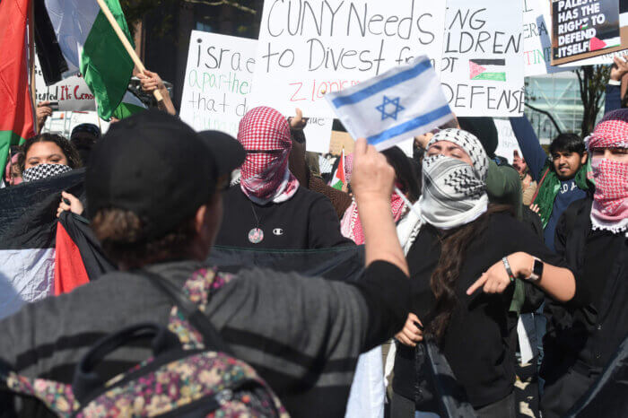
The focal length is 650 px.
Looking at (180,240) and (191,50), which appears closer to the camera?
(180,240)

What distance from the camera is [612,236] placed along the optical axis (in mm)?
3588

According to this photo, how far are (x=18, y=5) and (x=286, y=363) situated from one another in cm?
382

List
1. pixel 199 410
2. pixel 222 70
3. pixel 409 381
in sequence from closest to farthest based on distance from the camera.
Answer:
pixel 199 410, pixel 409 381, pixel 222 70

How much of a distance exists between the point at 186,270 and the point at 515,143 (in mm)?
12850

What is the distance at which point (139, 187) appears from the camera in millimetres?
1267

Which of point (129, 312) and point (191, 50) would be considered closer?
point (129, 312)

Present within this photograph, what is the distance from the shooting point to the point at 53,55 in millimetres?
5094

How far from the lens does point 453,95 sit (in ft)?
16.4

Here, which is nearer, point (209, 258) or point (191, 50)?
point (209, 258)

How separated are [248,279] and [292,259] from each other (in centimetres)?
117

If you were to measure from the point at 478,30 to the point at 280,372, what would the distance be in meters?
4.51

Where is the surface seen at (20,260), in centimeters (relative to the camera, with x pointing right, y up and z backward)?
(-149, -26, -333)

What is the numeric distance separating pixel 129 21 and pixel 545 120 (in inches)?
1268

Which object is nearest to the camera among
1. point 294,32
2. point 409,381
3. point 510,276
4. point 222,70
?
point 510,276

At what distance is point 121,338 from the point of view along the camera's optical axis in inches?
48.4

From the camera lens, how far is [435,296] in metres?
2.91

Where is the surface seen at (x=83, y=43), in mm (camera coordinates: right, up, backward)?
(-1600, 1151, -4555)

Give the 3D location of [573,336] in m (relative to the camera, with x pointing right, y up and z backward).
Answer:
(1.42, -0.70, -3.59)

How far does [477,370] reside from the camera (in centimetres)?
284

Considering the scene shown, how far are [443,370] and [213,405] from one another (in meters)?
1.80

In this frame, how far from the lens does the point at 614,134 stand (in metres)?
3.74

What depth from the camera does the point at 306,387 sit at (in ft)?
4.75
